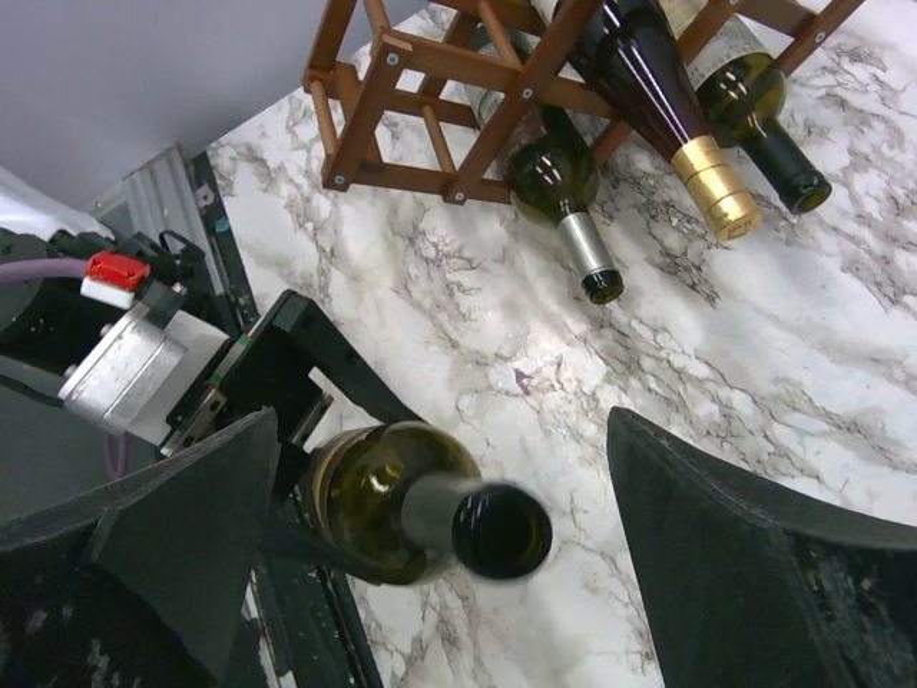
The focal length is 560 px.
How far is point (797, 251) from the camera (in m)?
0.46
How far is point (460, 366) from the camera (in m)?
0.51
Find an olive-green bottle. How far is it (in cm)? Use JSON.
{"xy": [737, 79], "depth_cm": 41.0}
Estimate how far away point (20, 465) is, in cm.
62.1
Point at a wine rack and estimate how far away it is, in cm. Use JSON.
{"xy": [354, 161], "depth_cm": 41.5}
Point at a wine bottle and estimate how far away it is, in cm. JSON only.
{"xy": [403, 500], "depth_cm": 22.0}
